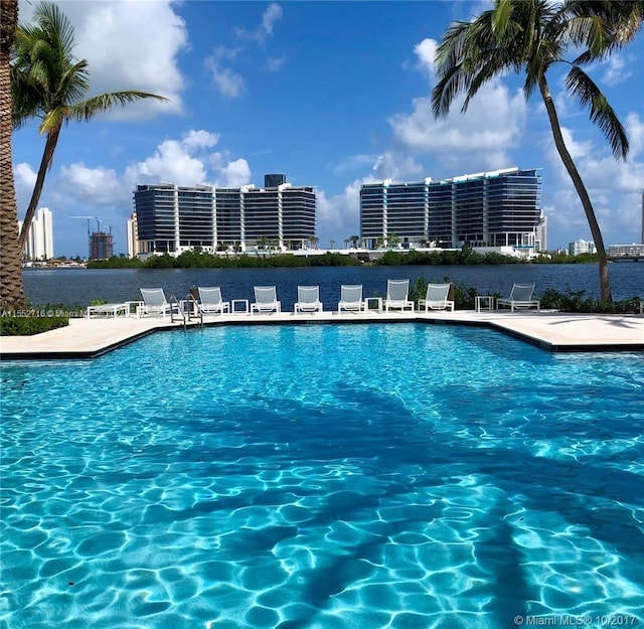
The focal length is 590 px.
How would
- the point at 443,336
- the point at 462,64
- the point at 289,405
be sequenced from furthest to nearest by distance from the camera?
1. the point at 462,64
2. the point at 443,336
3. the point at 289,405

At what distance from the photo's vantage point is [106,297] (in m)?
47.3

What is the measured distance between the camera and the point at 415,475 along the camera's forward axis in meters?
5.25

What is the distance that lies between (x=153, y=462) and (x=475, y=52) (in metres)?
14.4

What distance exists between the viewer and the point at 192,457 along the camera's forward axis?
5.82 m

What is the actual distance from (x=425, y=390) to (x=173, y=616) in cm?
562

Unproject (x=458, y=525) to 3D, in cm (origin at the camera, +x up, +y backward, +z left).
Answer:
(-153, -431, -99)

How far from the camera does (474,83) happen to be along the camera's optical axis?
54.1 feet

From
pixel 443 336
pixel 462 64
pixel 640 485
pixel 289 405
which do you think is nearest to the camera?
pixel 640 485

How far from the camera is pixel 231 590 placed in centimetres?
352

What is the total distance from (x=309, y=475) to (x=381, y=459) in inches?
30.3

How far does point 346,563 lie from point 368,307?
15286 mm

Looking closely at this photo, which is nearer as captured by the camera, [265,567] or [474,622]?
[474,622]

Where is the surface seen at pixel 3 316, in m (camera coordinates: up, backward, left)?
(-0.05, -13.74, 7.36)

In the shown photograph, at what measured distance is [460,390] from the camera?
8320mm

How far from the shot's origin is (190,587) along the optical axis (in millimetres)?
3537

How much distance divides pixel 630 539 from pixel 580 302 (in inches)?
546

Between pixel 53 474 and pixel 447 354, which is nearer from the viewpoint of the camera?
pixel 53 474

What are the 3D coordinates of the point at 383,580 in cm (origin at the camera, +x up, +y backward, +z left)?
(-161, -361, -38)

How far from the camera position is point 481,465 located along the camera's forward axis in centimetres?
548

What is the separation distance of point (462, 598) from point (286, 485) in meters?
2.01

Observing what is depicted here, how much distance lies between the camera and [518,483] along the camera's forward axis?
16.6 ft

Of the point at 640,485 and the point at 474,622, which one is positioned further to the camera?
the point at 640,485
